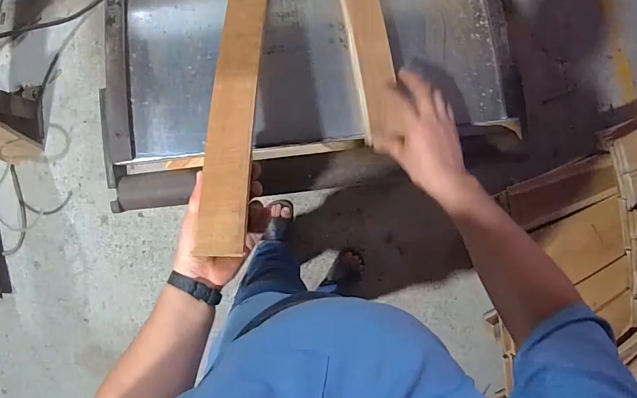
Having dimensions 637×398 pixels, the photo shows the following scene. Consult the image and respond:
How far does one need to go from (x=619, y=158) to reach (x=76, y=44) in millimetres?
2098

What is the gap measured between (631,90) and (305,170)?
1953 millimetres

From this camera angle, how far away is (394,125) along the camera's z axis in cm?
55.9

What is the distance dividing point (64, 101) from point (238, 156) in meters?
1.339

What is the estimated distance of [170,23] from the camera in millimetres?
587

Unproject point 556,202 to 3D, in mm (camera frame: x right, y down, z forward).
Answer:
(777, 27, 1211)

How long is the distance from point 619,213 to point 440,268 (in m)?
0.732

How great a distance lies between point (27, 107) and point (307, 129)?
51.65 inches

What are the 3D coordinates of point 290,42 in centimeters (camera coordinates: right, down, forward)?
(-4.2, -23.9, 61.1)

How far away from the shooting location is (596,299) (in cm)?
127.5

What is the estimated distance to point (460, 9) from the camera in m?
0.643

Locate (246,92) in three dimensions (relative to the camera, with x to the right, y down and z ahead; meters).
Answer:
(-0.083, -0.122, 0.467)

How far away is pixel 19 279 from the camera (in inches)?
56.26

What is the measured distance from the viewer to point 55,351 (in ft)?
4.881

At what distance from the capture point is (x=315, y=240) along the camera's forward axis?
148.9 cm

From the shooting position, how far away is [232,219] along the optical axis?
427mm

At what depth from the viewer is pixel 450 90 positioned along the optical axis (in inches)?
25.30
